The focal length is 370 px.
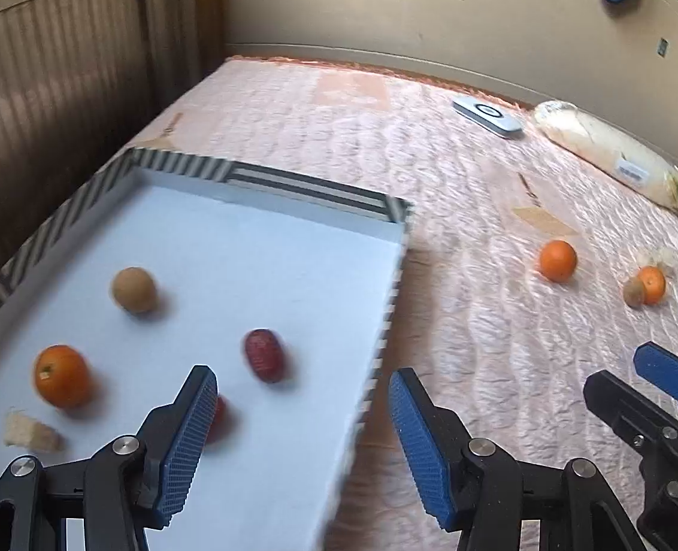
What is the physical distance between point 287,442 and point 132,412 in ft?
0.26

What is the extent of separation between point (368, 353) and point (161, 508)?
0.483 ft

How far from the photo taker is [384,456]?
160 mm

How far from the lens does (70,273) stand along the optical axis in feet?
0.67

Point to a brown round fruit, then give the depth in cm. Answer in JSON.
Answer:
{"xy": [134, 289], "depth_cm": 17.9}

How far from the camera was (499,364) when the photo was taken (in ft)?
0.67

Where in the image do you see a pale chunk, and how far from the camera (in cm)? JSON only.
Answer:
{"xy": [31, 431], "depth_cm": 11.3}

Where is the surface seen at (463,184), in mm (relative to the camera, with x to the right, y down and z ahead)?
(120, -86, 330)

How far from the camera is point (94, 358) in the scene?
16.9 cm

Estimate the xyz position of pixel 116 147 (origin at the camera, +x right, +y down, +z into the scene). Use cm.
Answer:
(-33.9, -20.4, 47.3)

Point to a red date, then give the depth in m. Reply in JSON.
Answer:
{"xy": [266, 355], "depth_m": 0.169}

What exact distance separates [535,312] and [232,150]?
0.29 metres

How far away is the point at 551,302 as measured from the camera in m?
0.24

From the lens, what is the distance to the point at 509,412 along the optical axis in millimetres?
182

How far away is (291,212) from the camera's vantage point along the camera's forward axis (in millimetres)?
261

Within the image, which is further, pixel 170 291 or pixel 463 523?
pixel 170 291

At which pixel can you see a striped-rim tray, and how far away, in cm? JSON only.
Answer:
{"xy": [282, 182], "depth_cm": 24.6}

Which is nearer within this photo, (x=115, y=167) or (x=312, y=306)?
(x=312, y=306)

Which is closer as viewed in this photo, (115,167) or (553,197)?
(115,167)

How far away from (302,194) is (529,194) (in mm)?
245

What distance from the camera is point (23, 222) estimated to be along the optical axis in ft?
1.00
